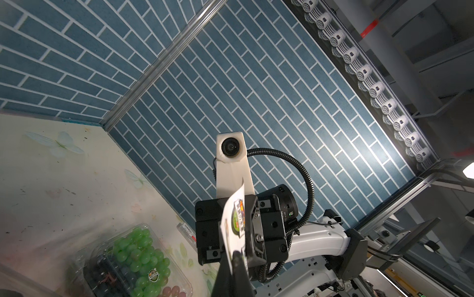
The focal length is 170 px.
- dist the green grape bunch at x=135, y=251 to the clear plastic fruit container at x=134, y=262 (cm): 2.0
